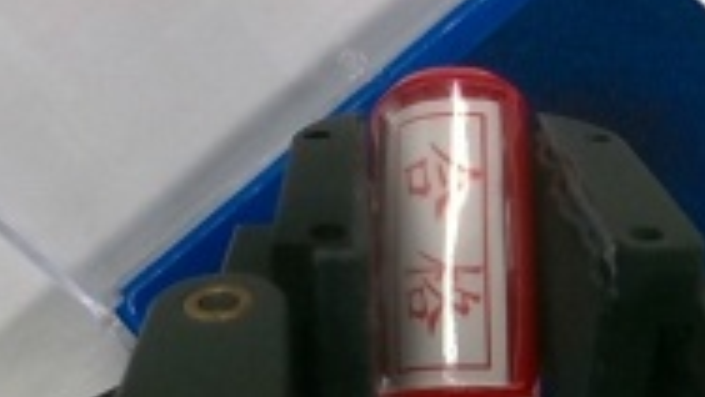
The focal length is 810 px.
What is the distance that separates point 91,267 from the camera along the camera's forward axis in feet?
0.55

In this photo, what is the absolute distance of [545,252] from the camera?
103 millimetres

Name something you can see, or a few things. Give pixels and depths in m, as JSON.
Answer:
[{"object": "red stamp", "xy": [451, 252], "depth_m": 0.102}]

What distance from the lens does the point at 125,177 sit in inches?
6.90

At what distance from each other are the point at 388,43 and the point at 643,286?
112 millimetres

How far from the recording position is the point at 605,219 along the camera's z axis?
85 millimetres

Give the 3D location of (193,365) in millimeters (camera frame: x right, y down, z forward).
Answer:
(-14, 15, 71)

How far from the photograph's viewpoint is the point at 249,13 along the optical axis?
18.8cm

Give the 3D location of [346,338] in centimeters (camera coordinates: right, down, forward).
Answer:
(0.0, 1.5, 8.4)

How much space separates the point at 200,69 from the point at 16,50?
0.141ft

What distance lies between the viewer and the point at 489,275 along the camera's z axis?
0.332 feet

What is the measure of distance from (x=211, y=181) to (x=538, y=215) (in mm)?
85

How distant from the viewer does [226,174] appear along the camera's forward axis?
17.4 centimetres

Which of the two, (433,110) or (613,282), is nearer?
(613,282)

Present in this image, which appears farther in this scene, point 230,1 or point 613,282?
point 230,1

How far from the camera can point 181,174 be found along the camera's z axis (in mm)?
175

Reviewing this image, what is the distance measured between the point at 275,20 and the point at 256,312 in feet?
0.39

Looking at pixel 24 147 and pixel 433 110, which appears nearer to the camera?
pixel 433 110
